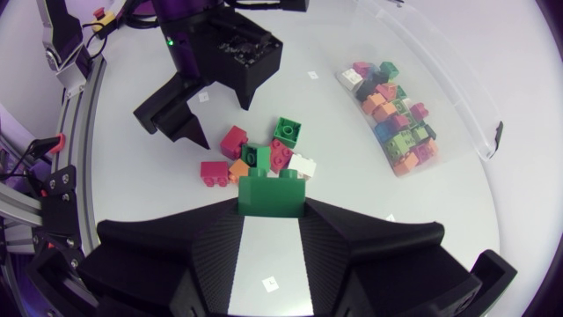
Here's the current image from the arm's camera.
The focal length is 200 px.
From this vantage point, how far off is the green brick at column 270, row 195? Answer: 9.2cm
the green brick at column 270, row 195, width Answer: 1.9cm
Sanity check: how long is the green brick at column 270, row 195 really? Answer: 3.1cm
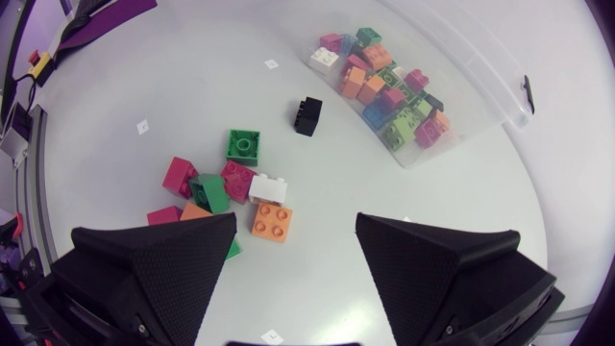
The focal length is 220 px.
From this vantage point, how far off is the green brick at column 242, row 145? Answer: 22.3cm
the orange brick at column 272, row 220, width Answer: 3.0cm
